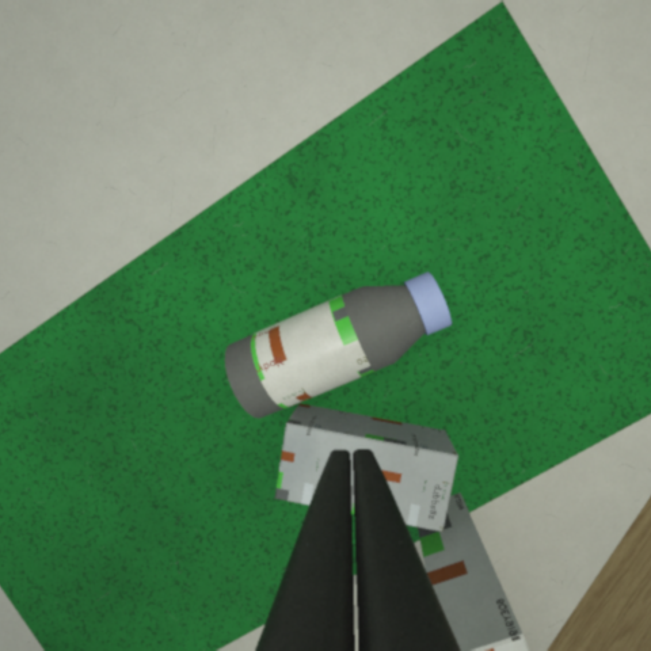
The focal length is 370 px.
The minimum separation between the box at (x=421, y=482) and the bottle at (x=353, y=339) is 5 millimeters.
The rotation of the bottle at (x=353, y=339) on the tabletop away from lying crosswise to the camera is 24 degrees.
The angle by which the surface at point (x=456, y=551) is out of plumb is 0 degrees.
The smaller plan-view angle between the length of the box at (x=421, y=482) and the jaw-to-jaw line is 11 degrees.
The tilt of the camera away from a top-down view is 9 degrees.
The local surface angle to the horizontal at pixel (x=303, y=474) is 0 degrees.
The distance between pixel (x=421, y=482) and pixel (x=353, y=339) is 81 millimeters.
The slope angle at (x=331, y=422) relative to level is 90 degrees.
